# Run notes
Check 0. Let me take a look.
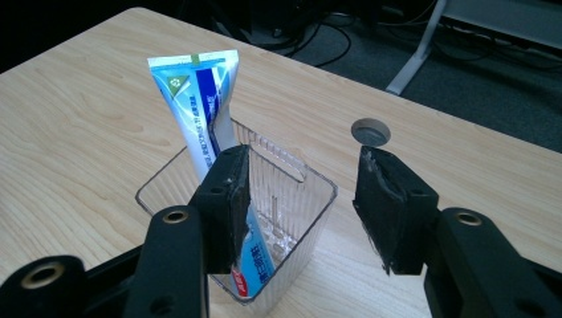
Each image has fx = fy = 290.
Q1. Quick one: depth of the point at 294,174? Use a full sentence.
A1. The camera sees the point at 294,174 at a depth of 222 mm.

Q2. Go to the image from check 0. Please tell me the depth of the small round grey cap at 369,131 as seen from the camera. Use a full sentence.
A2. The estimated depth of the small round grey cap at 369,131 from the camera is 372 mm.

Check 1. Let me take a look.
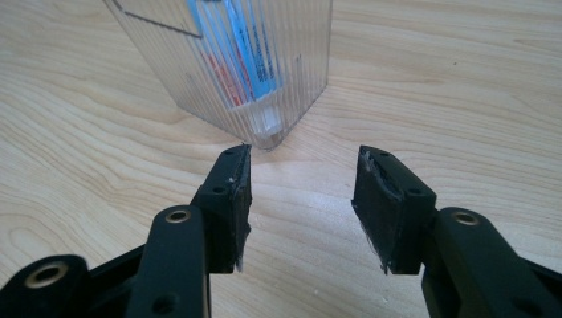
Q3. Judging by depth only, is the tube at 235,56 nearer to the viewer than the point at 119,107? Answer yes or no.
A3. Yes.

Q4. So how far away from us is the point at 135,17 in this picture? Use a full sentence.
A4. The distance between the lens and the point at 135,17 is 151 mm.

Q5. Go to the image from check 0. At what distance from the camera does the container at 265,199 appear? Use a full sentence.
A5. The container at 265,199 sits 266 mm from the camera.

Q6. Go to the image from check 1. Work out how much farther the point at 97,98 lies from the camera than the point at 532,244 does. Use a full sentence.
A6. From the camera, the point at 97,98 is more distant than the point at 532,244 by 116 mm.

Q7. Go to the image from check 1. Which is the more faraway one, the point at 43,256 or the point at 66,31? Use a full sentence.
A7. When the point at 43,256 and the point at 66,31 are compared by camera distance, the farther is the point at 66,31.

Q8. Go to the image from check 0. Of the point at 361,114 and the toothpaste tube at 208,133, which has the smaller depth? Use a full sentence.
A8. Comparing the point at 361,114 with the toothpaste tube at 208,133, the nearer to the camera is the toothpaste tube at 208,133.

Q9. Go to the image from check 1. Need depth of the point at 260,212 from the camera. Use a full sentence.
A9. The photo places the point at 260,212 at a depth of 170 mm.

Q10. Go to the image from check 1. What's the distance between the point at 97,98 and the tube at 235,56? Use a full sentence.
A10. The segment joining the point at 97,98 and the tube at 235,56 has a length of 190 mm.

